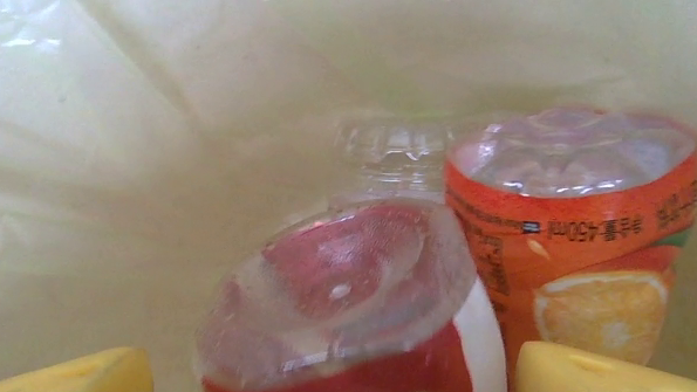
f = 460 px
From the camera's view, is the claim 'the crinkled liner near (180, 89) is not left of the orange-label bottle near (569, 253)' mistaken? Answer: yes
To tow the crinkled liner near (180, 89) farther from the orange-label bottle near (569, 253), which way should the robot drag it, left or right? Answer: left
